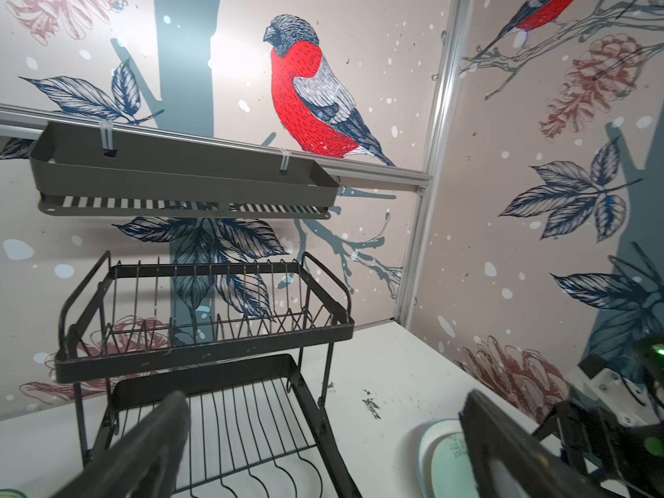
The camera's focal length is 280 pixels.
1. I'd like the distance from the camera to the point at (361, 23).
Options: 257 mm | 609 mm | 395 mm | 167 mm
609 mm
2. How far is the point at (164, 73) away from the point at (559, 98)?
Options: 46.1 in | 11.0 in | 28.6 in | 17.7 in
28.6 in
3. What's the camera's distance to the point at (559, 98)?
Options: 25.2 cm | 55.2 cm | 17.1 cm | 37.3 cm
55.2 cm
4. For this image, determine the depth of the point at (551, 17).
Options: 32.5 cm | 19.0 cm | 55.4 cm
55.4 cm
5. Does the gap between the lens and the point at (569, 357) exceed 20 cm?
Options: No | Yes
Yes
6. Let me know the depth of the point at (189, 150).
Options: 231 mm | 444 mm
444 mm
